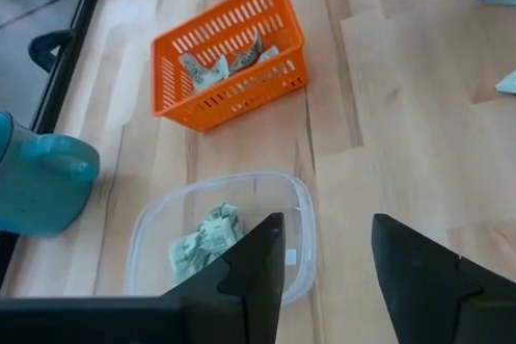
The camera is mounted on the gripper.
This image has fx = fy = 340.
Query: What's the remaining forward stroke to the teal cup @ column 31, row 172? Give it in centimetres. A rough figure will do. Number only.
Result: 19
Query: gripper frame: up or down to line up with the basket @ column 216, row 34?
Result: up
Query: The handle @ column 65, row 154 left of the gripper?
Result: yep
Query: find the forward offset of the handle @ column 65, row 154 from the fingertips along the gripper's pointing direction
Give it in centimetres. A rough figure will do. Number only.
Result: 20
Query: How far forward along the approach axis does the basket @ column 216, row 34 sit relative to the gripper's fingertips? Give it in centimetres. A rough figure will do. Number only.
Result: 29
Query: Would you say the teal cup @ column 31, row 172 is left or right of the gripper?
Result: left
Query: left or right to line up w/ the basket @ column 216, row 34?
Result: left
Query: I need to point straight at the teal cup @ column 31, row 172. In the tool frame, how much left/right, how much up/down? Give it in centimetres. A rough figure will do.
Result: 26 to the left / 5 down
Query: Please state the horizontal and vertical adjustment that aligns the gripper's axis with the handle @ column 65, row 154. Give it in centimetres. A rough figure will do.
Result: 23 to the left / 4 down
